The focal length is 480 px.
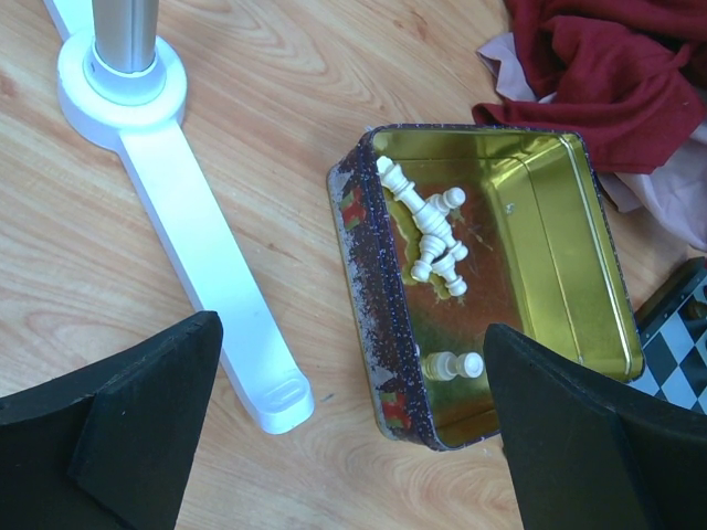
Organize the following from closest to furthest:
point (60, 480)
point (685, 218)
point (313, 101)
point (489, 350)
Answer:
point (60, 480) < point (489, 350) < point (313, 101) < point (685, 218)

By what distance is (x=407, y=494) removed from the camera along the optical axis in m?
0.270

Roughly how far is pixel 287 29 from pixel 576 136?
0.666 ft

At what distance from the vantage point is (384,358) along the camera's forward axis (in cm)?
25.4

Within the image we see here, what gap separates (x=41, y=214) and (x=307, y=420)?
0.166 metres

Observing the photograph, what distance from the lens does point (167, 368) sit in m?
0.108

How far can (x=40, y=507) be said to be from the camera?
0.066 m

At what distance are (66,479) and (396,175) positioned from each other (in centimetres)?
24.6

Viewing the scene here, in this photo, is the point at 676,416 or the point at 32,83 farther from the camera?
the point at 32,83

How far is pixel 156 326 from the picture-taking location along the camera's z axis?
0.234m

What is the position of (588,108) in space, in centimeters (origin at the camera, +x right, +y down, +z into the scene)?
(16.4, -10.9, 33.1)

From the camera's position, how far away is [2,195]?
218 mm

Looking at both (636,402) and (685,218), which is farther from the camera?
(685,218)

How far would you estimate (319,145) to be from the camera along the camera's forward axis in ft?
0.974

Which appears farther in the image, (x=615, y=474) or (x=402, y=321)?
(x=402, y=321)

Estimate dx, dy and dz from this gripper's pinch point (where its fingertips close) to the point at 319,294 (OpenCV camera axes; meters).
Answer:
(-0.019, -0.003, 0.125)

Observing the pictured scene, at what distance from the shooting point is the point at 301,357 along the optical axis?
0.262 metres

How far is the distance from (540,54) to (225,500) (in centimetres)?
38.1

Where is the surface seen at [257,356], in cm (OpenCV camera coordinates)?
(-4.7, 4.4, 23.2)

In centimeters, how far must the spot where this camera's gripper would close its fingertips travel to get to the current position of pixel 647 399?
8.3

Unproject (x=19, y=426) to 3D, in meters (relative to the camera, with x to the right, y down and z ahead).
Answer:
(-0.044, 0.021, 0.061)

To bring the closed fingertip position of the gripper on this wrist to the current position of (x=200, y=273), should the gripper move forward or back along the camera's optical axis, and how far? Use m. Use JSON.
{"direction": "forward", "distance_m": 0.080}

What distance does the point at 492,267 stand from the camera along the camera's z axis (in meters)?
0.328

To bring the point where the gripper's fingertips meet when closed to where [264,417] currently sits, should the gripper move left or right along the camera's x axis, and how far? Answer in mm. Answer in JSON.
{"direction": "left", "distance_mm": 41}

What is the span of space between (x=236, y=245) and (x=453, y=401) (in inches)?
6.38

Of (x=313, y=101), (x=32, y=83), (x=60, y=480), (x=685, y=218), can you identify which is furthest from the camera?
(x=685, y=218)

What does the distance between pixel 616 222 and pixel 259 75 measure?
317 millimetres
